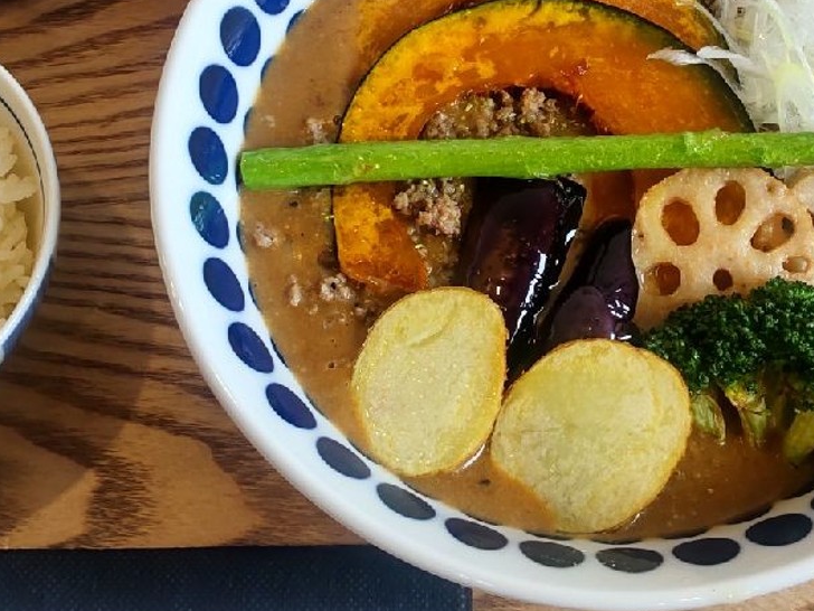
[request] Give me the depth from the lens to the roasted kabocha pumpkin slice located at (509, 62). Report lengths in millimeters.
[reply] 424 millimeters
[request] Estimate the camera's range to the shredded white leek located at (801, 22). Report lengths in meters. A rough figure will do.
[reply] 0.43 meters
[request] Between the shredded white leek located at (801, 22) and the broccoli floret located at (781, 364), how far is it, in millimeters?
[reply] 93 millimeters
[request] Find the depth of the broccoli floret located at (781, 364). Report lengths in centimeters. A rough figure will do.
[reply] 39 centimeters
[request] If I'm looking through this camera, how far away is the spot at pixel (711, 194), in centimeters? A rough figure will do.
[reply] 41 centimeters
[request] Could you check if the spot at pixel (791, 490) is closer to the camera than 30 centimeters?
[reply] No
